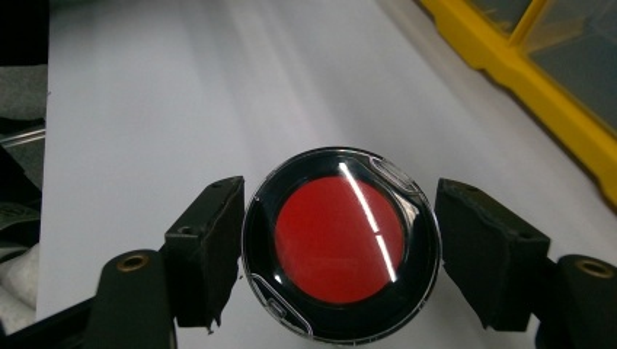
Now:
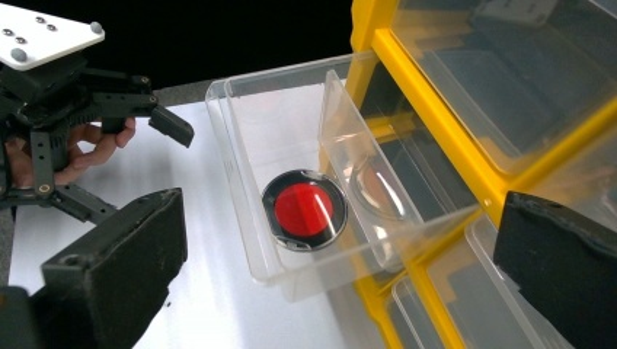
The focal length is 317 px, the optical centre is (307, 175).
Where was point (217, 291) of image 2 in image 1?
[290, 76]
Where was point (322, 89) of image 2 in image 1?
out of view
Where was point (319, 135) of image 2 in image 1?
out of view
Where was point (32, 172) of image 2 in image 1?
out of view
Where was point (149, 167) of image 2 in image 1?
out of view
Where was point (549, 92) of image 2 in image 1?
out of view
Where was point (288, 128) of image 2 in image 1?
out of view
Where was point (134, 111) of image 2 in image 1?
out of view
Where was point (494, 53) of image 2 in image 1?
out of view
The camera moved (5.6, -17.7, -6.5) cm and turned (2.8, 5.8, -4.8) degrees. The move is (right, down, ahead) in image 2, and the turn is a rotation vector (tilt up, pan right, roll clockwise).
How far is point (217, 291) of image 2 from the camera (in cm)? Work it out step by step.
Same point in image 1: (290, 76)
Lens distortion: small
Without the rotation = (290, 76) rotated by (-2.8, -5.8, 4.8) degrees = (266, 90)
Disparity in y = 90 - 291 = -201 px
Pixels from centre = 90 - 175 = -85 px
Depth = (focal length * move down - pixels from centre * move ahead) / disparity = (317 * (-17.7) - (-85) * (-6.5)) / (-201) = (-5610.9 - 552.5) / (-201) = -6163.4 / (-201) = 30.7 cm
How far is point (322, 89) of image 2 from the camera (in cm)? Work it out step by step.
Same point in image 1: out of view, so can't triangulate
Depth: about 21.9 cm
